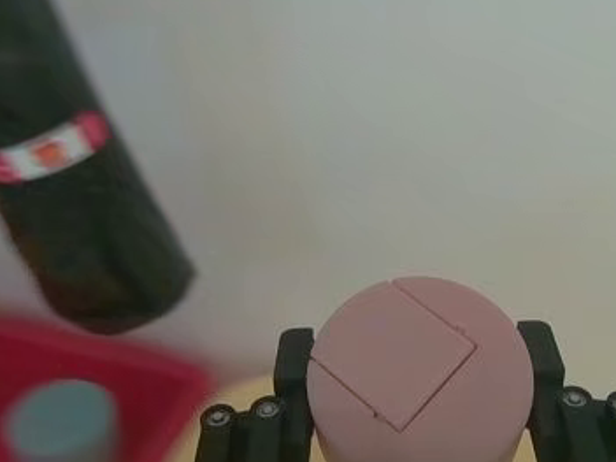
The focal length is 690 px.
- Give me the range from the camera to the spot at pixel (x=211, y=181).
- approx. 380 millimeters
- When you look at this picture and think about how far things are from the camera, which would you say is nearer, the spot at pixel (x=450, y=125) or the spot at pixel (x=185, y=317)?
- the spot at pixel (x=450, y=125)
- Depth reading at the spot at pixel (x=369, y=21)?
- approx. 305 millimeters
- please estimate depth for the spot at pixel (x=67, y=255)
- approx. 227 millimeters
